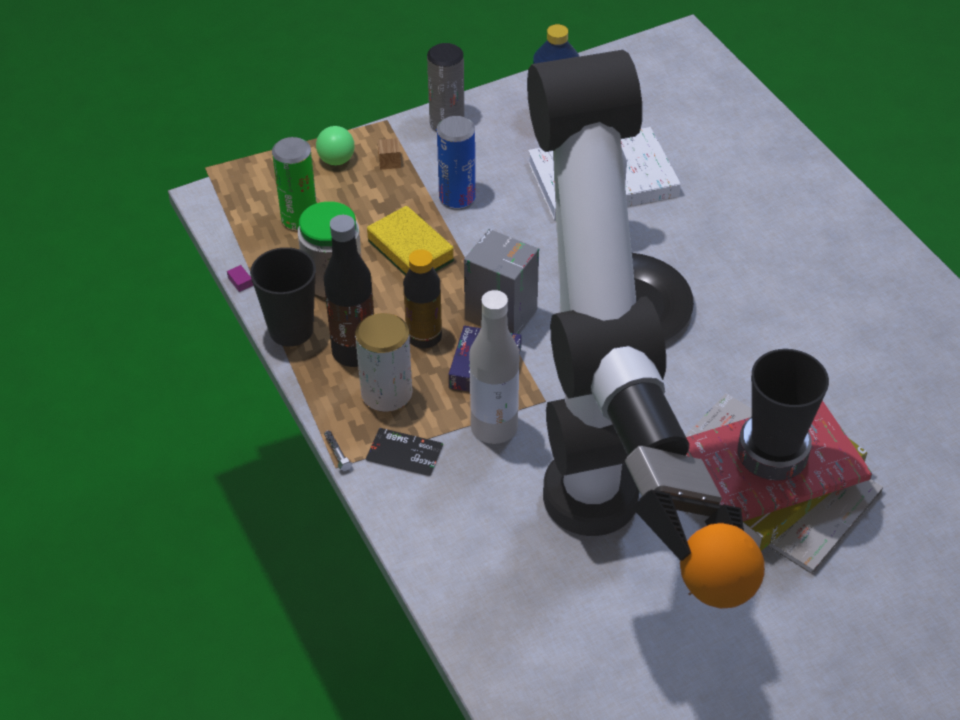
Are the camera and the box located at x=502, y=274 separated by more than 2.8 feet?
Yes.
The bottle located at x=494, y=374 nearer to the lens than the ball located at x=335, y=145?
Yes.
Which is closer: the bolt located at x=338, y=452, the spot at x=638, y=167? Tell me briefly.
The bolt located at x=338, y=452, by the look of it.
What distance is the spot at x=284, y=37 from the camera at (feet)? Tell me briefly.
Around 12 feet.
What distance is the spot at x=874, y=33 from the camera at (feet)? Answer in a sentence.
I'd say 12 feet.
Say the depth of the spot at x=367, y=361. [feet] Tell me briefly.
Estimated at 6 feet.
